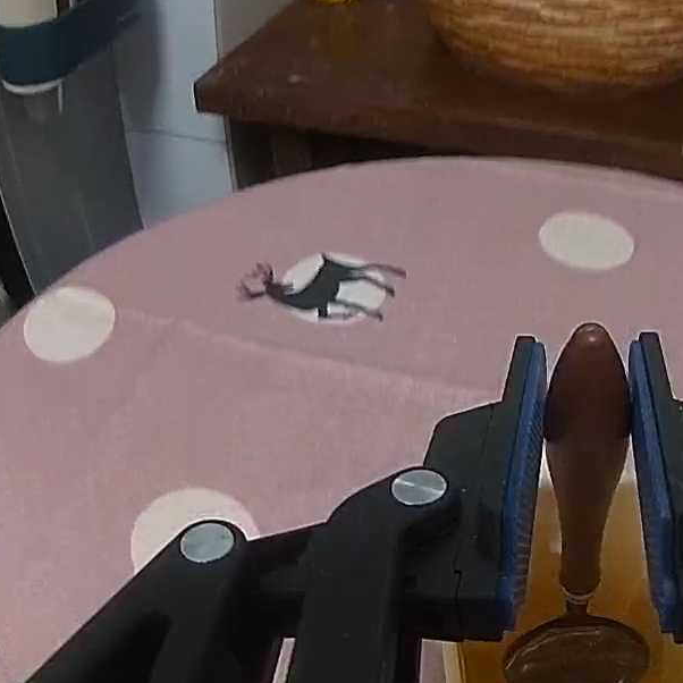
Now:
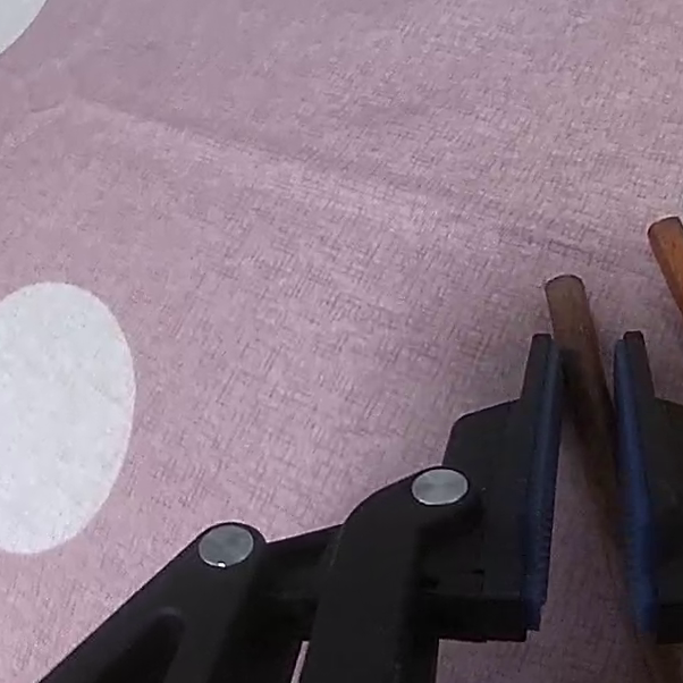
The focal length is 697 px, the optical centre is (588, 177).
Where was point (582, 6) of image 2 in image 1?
hidden
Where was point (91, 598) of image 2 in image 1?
out of view
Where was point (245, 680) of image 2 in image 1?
on the gripper
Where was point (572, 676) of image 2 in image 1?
out of view
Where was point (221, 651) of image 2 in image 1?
on the gripper
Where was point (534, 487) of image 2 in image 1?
on the gripper
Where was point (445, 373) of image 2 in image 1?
out of view
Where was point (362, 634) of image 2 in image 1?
on the gripper
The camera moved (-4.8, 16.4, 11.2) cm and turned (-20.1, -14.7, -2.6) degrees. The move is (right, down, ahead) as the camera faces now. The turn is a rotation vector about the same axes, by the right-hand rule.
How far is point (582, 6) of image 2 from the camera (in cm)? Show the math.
Same point in image 1: hidden, so can't triangulate
Depth by eye ~ 19.5 cm
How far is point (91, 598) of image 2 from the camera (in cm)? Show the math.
Same point in image 1: out of view, so can't triangulate
Depth by eye ~ 9.3 cm
